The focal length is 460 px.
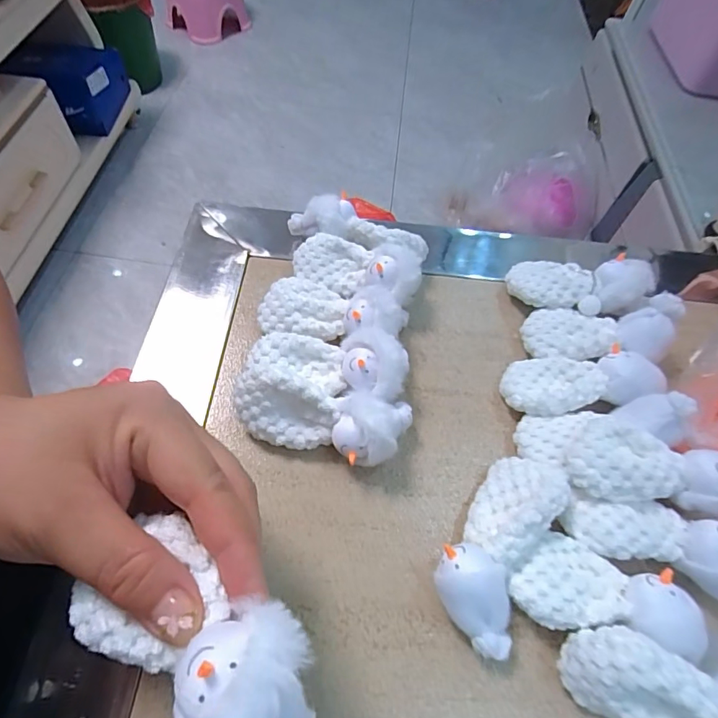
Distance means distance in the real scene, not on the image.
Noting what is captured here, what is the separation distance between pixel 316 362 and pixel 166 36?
7.051ft

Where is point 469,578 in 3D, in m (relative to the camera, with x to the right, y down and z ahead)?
(0.047, 0.093, 0.201)

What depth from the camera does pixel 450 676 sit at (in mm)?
208

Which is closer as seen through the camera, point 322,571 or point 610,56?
point 322,571

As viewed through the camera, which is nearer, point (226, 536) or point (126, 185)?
point (226, 536)

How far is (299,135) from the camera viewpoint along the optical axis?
1553mm

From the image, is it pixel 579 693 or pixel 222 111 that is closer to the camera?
pixel 579 693

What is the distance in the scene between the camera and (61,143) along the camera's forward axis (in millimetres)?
1046

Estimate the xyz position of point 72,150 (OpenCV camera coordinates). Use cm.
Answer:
(-71.3, -52.1, 110.0)

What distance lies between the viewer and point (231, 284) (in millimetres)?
304

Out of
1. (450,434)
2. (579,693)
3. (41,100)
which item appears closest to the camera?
(579,693)

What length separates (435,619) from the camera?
21.8 centimetres

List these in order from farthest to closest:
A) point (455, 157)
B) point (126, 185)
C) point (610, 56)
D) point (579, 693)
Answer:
1. point (455, 157)
2. point (126, 185)
3. point (610, 56)
4. point (579, 693)

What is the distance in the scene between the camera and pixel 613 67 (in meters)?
1.180

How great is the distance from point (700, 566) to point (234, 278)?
11.63 inches

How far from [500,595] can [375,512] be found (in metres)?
0.067

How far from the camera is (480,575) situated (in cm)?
20.1

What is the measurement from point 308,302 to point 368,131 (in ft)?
5.207

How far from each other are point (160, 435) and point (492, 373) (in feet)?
0.659

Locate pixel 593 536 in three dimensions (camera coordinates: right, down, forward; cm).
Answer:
(11.0, 8.3, 22.4)

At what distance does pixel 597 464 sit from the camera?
0.227m

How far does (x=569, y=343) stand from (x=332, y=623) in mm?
201

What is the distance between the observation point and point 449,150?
1535 mm
